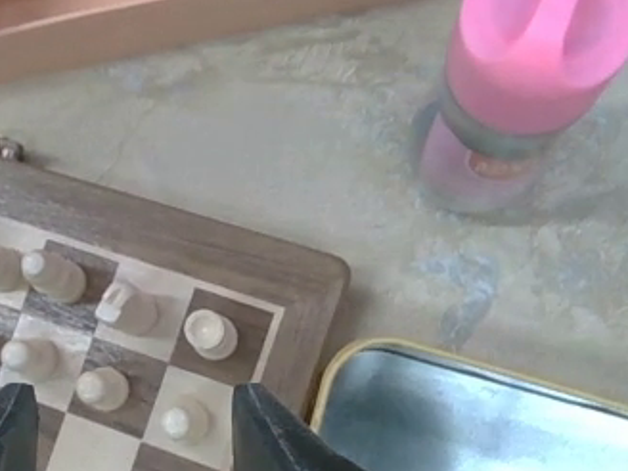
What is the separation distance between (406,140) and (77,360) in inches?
6.05

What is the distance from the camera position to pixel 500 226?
1.101 feet

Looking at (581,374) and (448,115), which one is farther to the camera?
(581,374)

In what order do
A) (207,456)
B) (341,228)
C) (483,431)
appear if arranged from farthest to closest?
(341,228)
(483,431)
(207,456)

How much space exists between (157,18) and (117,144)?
2.10 inches

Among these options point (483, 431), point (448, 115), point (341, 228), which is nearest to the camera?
point (448, 115)

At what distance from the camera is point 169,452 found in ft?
0.958

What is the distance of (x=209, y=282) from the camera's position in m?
0.305

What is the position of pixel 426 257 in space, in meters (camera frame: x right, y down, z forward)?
(0.041, 0.009, 0.333)

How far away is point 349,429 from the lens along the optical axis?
31.0cm

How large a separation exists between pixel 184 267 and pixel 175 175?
0.050 metres

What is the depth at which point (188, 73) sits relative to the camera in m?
0.350

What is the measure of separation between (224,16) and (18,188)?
0.106 meters

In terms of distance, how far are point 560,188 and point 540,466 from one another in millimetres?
103

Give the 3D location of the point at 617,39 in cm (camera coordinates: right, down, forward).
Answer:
(6.9, -4.5, 21.9)

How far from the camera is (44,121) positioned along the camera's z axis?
34.6 centimetres

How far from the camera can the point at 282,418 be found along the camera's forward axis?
0.397 ft

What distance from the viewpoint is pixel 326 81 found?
1.143ft

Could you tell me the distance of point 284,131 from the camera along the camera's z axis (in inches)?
13.55

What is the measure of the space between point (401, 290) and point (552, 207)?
6.3 cm

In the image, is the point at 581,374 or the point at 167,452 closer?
the point at 167,452

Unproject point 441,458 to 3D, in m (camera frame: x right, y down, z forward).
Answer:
(0.045, 0.081, 0.311)
